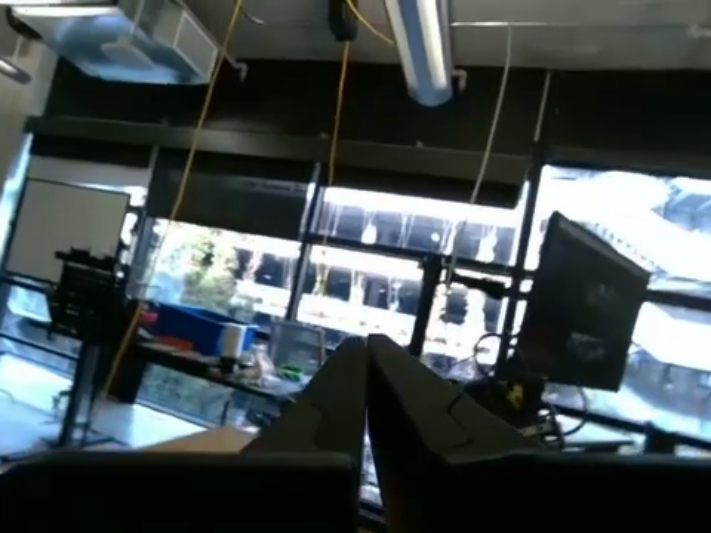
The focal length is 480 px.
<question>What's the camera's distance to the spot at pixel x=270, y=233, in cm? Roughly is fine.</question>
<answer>The range from the camera to the spot at pixel x=270, y=233 is 362 cm.</answer>
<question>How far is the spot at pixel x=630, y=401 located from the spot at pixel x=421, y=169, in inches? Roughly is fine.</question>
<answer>The 3D distance between the spot at pixel x=630, y=401 and the spot at pixel x=421, y=169 comes to 77 in.</answer>
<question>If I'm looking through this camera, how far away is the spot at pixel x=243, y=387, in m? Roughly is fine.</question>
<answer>Looking through the camera, the spot at pixel x=243, y=387 is about 2.15 m away.</answer>
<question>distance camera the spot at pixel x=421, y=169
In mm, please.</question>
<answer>The estimated depth of the spot at pixel x=421, y=169 from the camera is 3362 mm.</answer>
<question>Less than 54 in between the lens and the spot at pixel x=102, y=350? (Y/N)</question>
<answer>N.</answer>
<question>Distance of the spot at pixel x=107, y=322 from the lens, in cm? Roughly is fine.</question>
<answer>The spot at pixel x=107, y=322 is at a depth of 239 cm.</answer>
